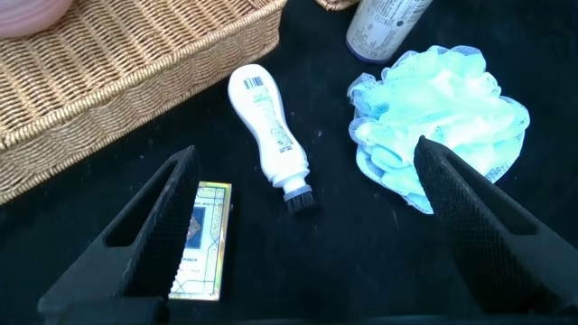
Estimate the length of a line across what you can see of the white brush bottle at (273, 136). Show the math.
Actual size ≈ 13.6 cm
Opposite edges: (241, 66), (300, 194)
Size in pixels = √((300 - 241)² + (194 - 66)²) = 141 px
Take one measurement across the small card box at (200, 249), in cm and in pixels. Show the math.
Actual size ≈ 9.5 cm
Opposite edges: (194, 300), (209, 183)
Size in pixels = √((209 - 194)² + (300 - 183)²) = 118 px
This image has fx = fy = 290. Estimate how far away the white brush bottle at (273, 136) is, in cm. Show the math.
Depth = focal length × actual size / size in pixels = 290 × 13.6 / 141 = 28.0 cm
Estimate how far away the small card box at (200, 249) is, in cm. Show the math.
Depth = focal length × actual size / size in pixels = 290 × 9.5 / 118 = 23.3 cm
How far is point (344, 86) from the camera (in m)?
0.34
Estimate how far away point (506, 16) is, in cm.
41.6
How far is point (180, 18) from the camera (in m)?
0.32
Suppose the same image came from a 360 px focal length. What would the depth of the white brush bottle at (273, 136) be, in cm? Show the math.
Depth = focal length × actual size / size in pixels = 360 × 13.6 / 141 = 34.7 cm
